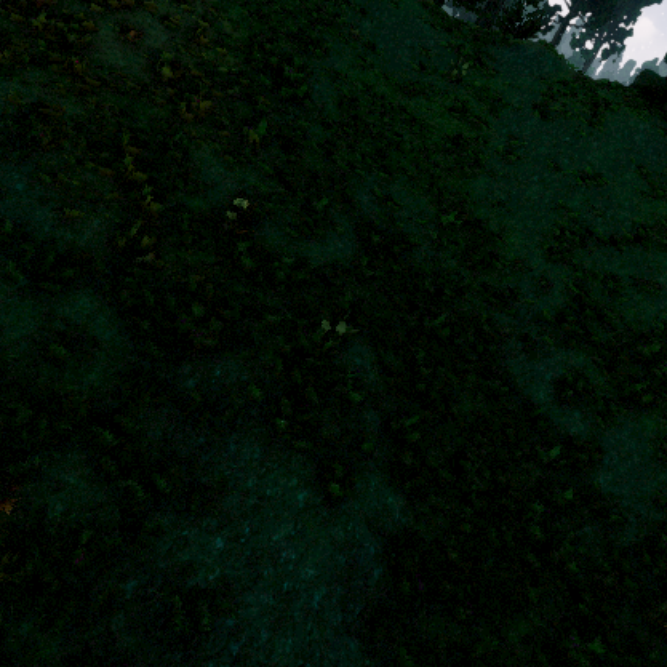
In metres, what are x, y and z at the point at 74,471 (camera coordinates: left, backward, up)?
(2.87, -5.93, -1.51)

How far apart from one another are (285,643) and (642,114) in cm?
1768

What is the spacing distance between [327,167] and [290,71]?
2.73m

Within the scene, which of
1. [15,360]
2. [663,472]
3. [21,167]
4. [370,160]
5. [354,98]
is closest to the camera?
[15,360]

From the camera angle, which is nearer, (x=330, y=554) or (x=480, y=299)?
(x=330, y=554)

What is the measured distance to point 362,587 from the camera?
6501mm

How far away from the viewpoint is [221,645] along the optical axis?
223 inches

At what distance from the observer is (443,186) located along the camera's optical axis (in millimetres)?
13373

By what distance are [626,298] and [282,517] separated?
1049 centimetres

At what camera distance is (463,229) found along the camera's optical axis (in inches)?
508

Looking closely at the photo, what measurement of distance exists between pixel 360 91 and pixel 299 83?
2207 mm

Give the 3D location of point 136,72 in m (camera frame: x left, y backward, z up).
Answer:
(4.16, -10.78, 5.57)

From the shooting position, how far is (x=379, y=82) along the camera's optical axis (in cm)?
1472

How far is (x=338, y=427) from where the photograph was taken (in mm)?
7292

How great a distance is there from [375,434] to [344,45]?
474 inches

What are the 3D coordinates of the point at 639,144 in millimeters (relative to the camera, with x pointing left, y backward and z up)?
(-9367, -14971, 5802)

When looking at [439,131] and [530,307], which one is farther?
[439,131]

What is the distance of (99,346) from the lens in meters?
6.79

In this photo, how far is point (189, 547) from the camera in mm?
5989

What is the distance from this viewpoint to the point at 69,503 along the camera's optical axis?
5.78 m

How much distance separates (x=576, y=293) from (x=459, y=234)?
317 cm

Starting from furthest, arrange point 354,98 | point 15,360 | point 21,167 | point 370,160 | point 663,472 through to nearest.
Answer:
1. point 354,98
2. point 370,160
3. point 663,472
4. point 21,167
5. point 15,360

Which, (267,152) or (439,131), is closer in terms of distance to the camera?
(267,152)
